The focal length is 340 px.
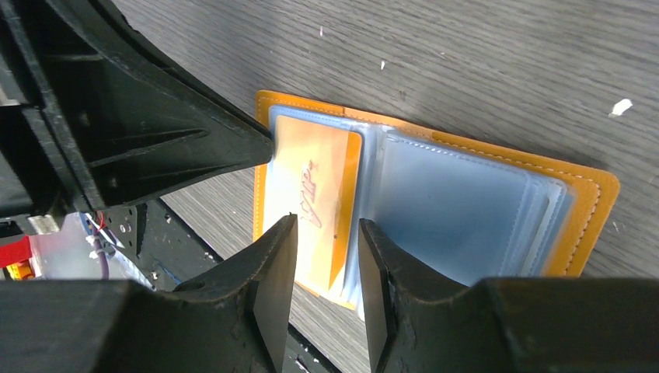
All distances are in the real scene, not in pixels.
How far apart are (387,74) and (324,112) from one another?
0.035 meters

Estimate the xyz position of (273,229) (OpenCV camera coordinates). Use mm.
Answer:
(-22, 16, 126)

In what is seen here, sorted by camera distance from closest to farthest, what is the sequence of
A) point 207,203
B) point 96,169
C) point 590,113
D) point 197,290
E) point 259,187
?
point 197,290, point 590,113, point 96,169, point 259,187, point 207,203

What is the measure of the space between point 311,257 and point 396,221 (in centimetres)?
5.8

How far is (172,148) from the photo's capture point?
14.8 centimetres

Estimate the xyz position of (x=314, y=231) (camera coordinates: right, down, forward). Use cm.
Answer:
(-0.9, 2.3, 17.3)

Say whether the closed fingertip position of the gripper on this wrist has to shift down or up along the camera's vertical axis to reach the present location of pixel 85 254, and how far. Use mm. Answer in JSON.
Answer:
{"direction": "down", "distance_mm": 73}

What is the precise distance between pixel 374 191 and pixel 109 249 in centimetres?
36.3

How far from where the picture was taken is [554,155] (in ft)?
0.367

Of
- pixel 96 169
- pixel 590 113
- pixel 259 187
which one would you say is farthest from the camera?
pixel 259 187

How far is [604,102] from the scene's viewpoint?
0.101m

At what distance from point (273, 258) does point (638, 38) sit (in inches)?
4.71

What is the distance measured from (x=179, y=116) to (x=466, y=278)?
13.3cm

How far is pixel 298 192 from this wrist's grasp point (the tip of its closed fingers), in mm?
32

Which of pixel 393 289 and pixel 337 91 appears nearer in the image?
pixel 393 289

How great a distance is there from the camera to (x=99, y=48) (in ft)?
0.362

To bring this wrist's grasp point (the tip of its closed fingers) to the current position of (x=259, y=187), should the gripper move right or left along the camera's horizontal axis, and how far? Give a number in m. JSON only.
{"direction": "left", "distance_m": 0.039}

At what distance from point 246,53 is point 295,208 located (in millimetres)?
88

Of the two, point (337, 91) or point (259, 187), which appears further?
point (259, 187)

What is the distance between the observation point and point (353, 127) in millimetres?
147

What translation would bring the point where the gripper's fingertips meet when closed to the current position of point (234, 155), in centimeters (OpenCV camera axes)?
(-4.4, -3.2, 1.3)

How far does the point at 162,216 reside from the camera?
0.290 metres

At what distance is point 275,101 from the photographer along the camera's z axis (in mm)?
176

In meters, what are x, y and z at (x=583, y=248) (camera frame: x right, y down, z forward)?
(0.084, 0.020, 0.111)

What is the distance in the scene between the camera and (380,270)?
88 millimetres

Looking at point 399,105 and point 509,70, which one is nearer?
point 509,70

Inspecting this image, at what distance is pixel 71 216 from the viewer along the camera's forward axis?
0.439 meters
